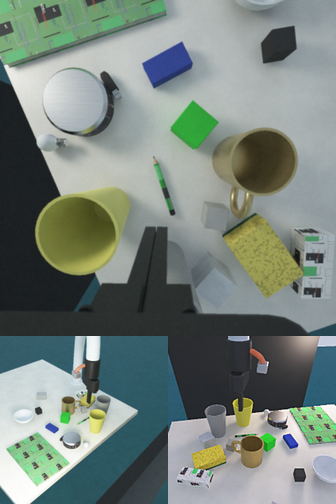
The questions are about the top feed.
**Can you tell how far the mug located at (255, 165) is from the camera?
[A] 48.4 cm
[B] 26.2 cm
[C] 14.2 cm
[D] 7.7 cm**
B

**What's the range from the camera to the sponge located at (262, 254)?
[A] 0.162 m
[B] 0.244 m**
B

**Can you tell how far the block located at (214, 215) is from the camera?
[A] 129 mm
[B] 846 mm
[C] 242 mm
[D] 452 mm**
C

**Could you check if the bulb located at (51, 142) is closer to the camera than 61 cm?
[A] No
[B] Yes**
B

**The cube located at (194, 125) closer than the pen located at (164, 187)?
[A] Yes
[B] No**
A

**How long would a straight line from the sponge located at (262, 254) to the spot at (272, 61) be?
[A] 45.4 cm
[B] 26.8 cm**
B

